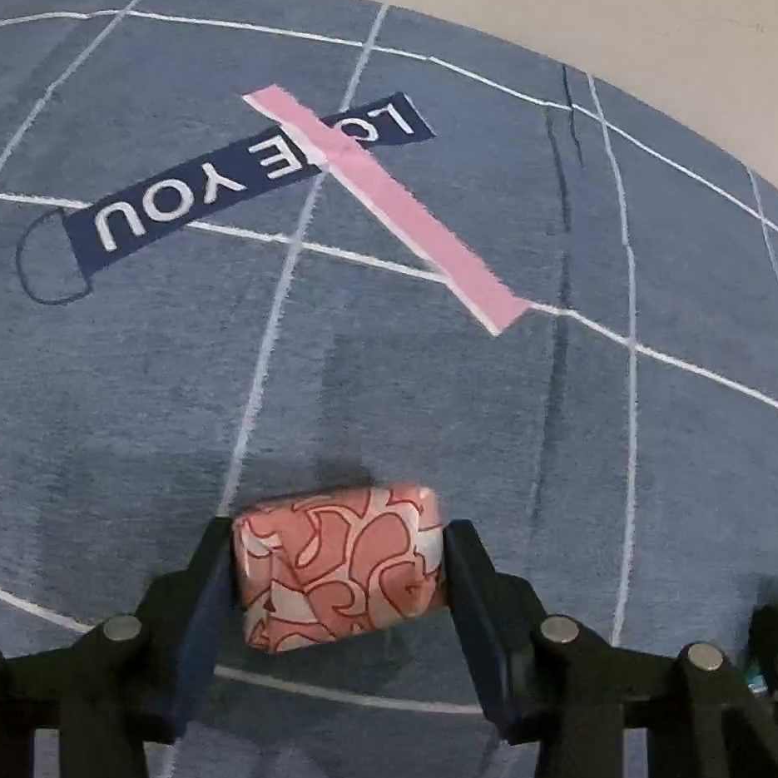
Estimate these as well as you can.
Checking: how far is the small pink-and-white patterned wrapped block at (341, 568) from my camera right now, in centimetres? The camera is separated from the small pink-and-white patterned wrapped block at (341, 568) by 10.4 centimetres.
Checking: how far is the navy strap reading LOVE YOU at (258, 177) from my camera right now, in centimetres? The camera is separated from the navy strap reading LOVE YOU at (258, 177) by 16.4 centimetres.
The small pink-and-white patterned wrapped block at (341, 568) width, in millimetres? The small pink-and-white patterned wrapped block at (341, 568) is approximately 45 millimetres in width.
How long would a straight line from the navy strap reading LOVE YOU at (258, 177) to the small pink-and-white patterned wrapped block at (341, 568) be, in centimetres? The segment joining the navy strap reading LOVE YOU at (258, 177) and the small pink-and-white patterned wrapped block at (341, 568) has a length of 13.0 centimetres.
